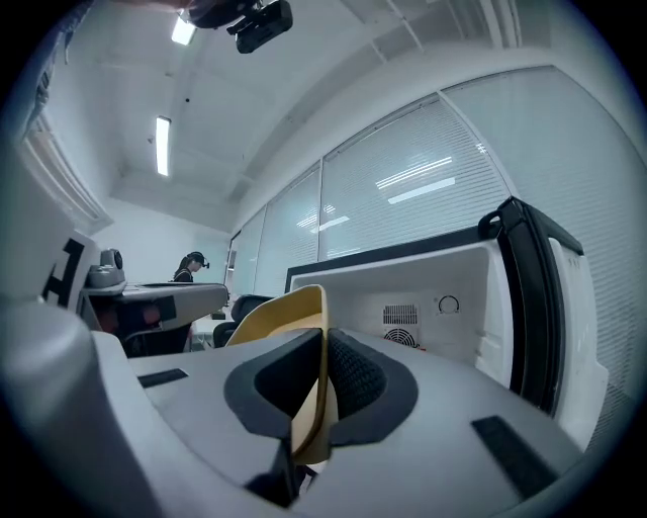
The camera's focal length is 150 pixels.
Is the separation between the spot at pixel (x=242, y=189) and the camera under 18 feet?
Yes
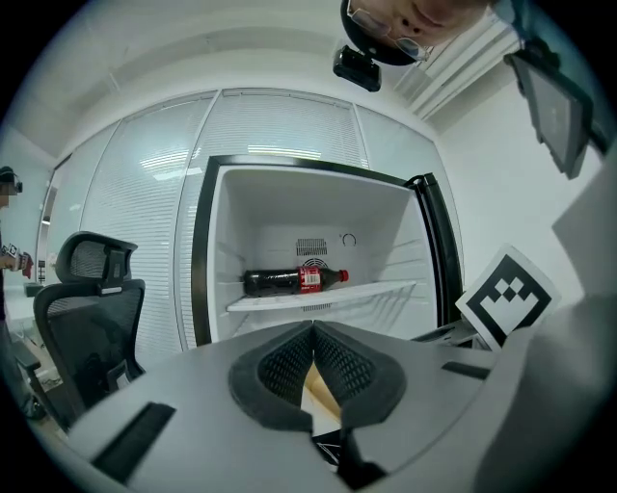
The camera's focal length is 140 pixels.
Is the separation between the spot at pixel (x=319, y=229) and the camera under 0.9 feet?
No
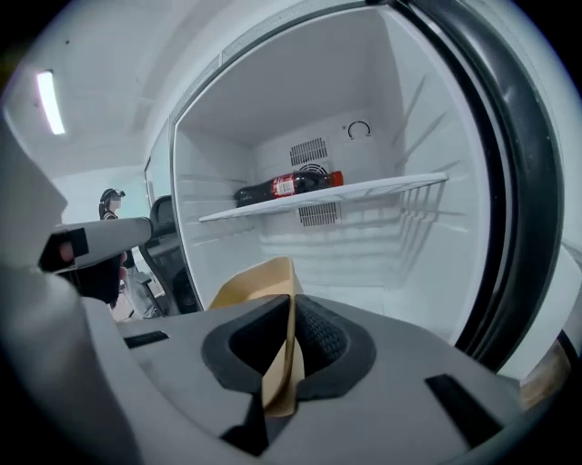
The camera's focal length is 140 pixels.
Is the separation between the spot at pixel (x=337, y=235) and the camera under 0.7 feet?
No
